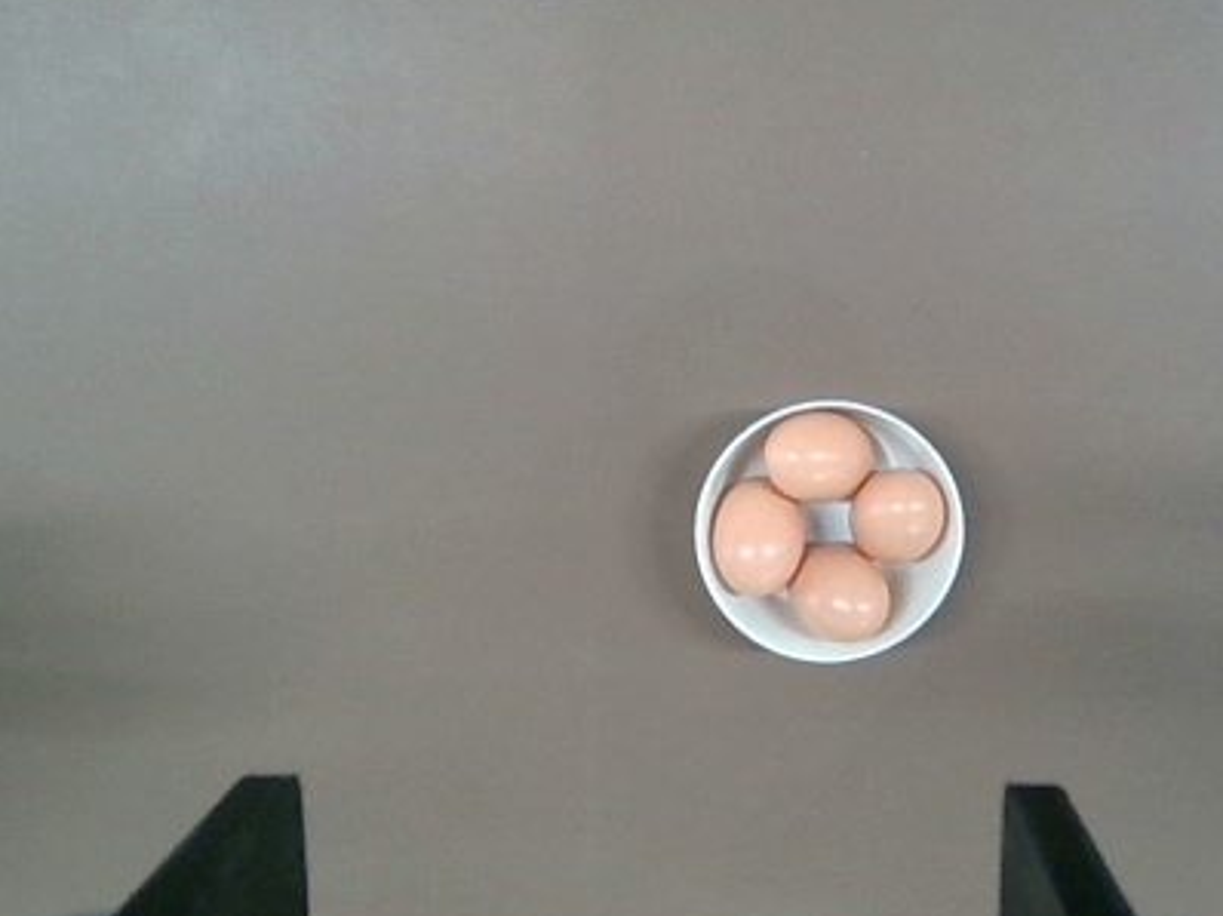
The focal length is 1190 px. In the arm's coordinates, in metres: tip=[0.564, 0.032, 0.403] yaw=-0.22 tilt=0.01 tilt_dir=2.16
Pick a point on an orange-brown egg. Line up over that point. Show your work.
Orange-brown egg: pixel (757, 527)
Going straight down, the gripper lands at: (719, 410)
Error right in the image ≈ 0.017 m
Error up in the image ≈ -0.048 m
Image right, in the arm's axes = (cos(yaw), sin(yaw)) = (cos(-0.22), sin(-0.22)) = (0.976, -0.218)
Image up, in the arm's axes = (-sin(yaw), cos(yaw)) = (0.218, 0.976)
Move = error right · image right + error up · image up = 0.017 · (0.976, -0.218) + (-0.048) · (0.218, 0.976) = (0.006, -0.051) m
Goal = tip + move = (0.564, 0.032) + (0.006, -0.051) = (0.570, -0.019) m
Length of the move = √(0.006² + (-0.051)²) = 0.051 m
Lined up before moving (within 0.02 m)? 0.051 ≥ 0.02, so no
